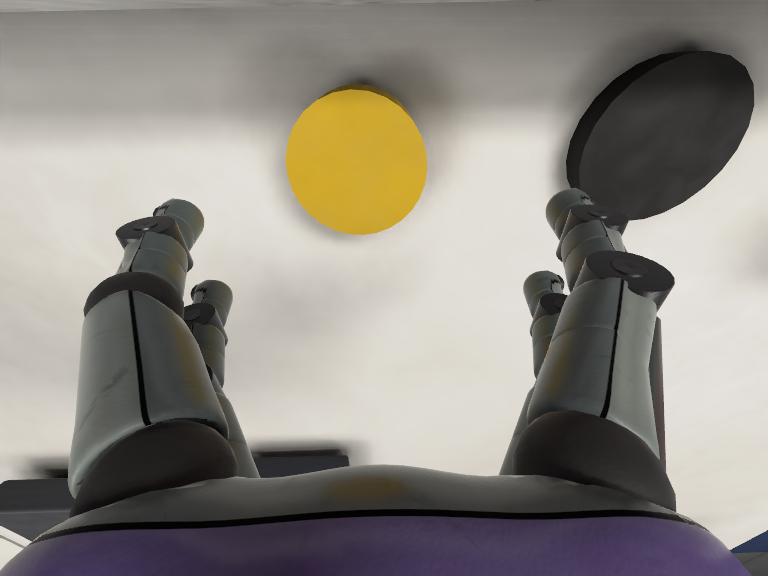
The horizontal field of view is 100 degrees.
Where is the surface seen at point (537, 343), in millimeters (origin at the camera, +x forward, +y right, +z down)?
(113, 54, 20)

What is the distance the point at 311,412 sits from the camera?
47.9 centimetres

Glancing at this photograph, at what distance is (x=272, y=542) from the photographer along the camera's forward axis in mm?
29

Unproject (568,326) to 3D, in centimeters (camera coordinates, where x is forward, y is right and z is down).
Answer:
(6.3, 3.6, 0.8)

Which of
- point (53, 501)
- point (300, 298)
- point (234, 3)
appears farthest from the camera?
point (53, 501)

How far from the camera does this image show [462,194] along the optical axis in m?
0.287

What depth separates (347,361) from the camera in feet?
1.359

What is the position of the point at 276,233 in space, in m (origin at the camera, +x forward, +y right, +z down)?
(0.305, -0.102, -0.052)

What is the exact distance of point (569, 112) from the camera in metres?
0.250

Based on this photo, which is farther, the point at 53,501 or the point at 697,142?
the point at 53,501

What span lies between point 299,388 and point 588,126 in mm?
427

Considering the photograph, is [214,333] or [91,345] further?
[214,333]

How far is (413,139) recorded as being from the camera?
21.6cm

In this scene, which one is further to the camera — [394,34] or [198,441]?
[394,34]

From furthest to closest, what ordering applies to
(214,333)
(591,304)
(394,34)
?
(394,34) > (214,333) > (591,304)

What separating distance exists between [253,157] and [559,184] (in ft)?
0.864

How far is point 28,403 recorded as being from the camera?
17.79 inches

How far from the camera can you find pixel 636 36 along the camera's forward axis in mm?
223

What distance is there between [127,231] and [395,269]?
0.252 m

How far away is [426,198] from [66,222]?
33.0 cm

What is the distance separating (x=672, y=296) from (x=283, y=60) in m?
0.451

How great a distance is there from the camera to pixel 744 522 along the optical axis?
31.24 inches

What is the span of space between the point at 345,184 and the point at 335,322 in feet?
0.608
